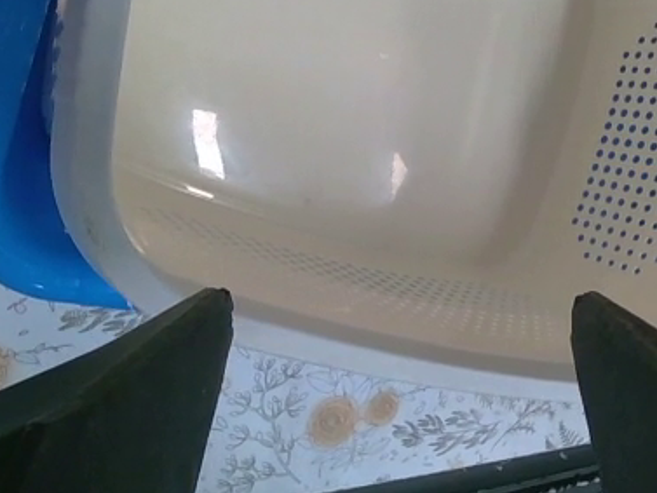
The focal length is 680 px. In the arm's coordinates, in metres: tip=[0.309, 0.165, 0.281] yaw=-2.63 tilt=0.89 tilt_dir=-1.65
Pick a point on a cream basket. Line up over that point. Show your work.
Cream basket: at (375, 51)
Going straight down, the gripper lands at: (146, 191)
Offset right in the picture ≈ 0.143 m
Offset up in the picture ≈ 0.073 m
Picture right, in the arm's axes = (cos(yaw), sin(yaw)) = (cos(-2.63), sin(-2.63)) = (-0.872, -0.490)
Picture up, in the arm's axes = (-sin(yaw), cos(yaw)) = (0.490, -0.872)
Move = offset right × picture right + offset up × picture up = 0.143 × (-0.872, -0.490) + 0.073 × (0.490, -0.872) = (-0.089, -0.134) m
New position = tip + move = (0.309, 0.165) + (-0.089, -0.134) = (0.220, 0.031) m
Length of the move = √((-0.089)² + (-0.134)²) = 0.161 m
Lined up already (within 0.02 m)? 0.161 ≥ 0.02, so no
